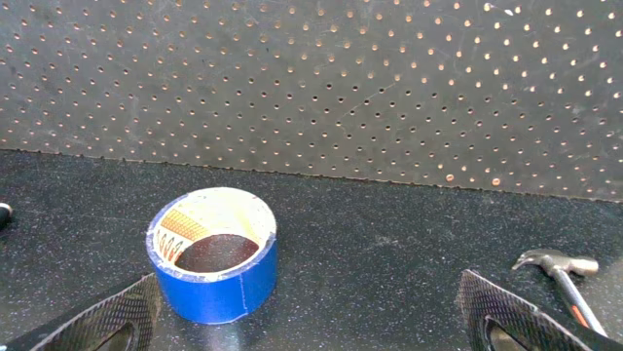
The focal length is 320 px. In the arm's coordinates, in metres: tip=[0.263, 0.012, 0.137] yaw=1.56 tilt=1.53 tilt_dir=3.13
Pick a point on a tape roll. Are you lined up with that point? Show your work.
Tape roll: at (212, 255)
Going straight down, the gripper lands: below the picture
Gap right in the picture ≈ -0.084 m
Gap up in the picture ≈ 0.109 m
Picture right, in the arm's axes = (cos(yaw), sin(yaw)) = (cos(1.56), sin(1.56)) = (0.011, 1.000)
Picture up, in the arm's axes = (-sin(yaw), cos(yaw)) = (-1.000, 0.011)
Move = gap right · picture right + gap up · picture up = -0.084 · (0.011, 1.000) + 0.109 · (-1.000, 0.011) = (-0.110, -0.083) m
Target = tip + move = (0.263, 0.012) + (-0.110, -0.083) = (0.153, -0.071) m
Distance to move = √((-0.110)² + (-0.083)²) = 0.138 m
Lined up (within 0.02 m)? 0.138 ≥ 0.02, so no
